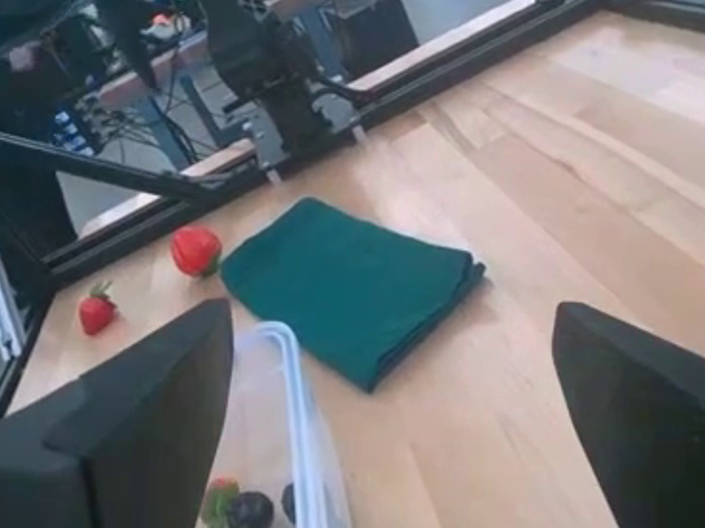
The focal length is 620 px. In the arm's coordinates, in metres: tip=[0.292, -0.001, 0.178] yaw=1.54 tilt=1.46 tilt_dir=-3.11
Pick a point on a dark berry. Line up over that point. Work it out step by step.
Dark berry: at (251, 509)
Spot straight below the gripper: below the image
Offset right in the image ~ -0.140 m
Offset up in the image ~ 0.120 m
Image right, in the arm's axes = (cos(yaw), sin(yaw)) = (cos(1.54), sin(1.54)) = (0.031, 1.000)
Image up, in the arm's axes = (-sin(yaw), cos(yaw)) = (-1.000, 0.031)
Move = offset right * image right + offset up * image up = -0.140 * (0.031, 1.000) + 0.120 * (-1.000, 0.031) = (-0.124, -0.136) m
New position = tip + move = (0.292, -0.001) + (-0.124, -0.136) = (0.168, -0.137) m
Length of the move = sqrt((-0.124)**2 + (-0.136)**2) = 0.184 m
Lined up before the move (within 0.02 m)? 0.184 >= 0.02, so no
